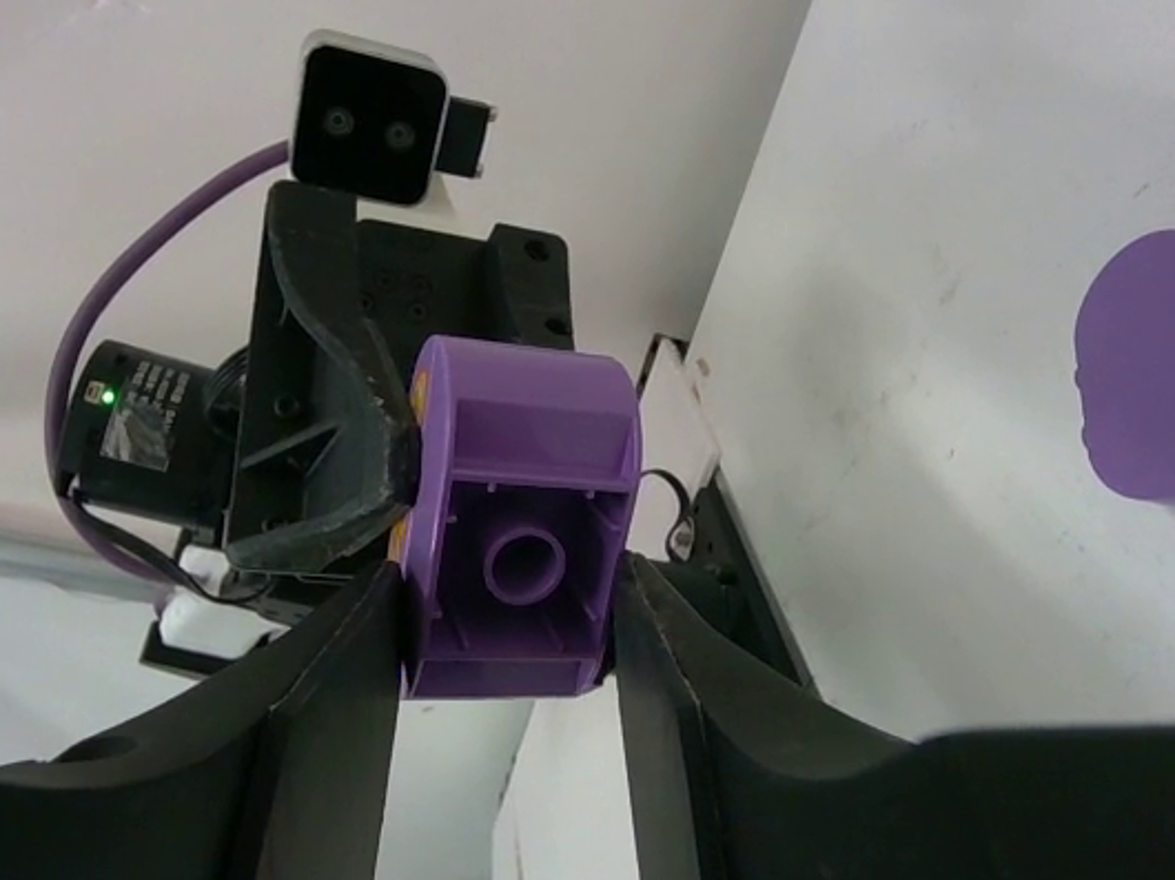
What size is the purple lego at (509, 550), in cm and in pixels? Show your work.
Actual span ~ 6.0 cm
Edge pixels: (491, 697), (536, 348)
Span in pixels = sqrt((536 - 491)**2 + (697 - 348)**2) = 352 px
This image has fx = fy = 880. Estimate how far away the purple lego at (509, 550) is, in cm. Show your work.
Depth = focal length * actual span / span in pixels = 880 * 6.0 / 352 = 15.0 cm
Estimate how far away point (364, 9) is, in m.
0.587
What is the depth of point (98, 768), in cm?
6.3
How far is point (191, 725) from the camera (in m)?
0.078
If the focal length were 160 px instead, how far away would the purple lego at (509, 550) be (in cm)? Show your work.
Depth = focal length * actual span / span in pixels = 160 * 6.0 / 352 = 2.7 cm
